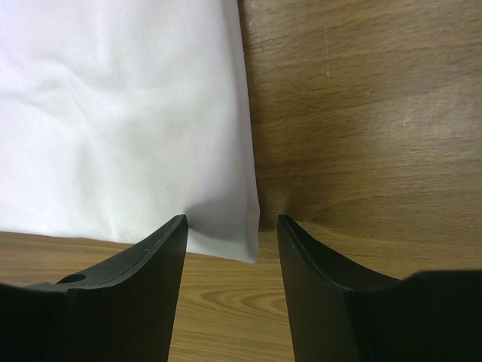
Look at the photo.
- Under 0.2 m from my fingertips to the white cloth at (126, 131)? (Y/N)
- Y
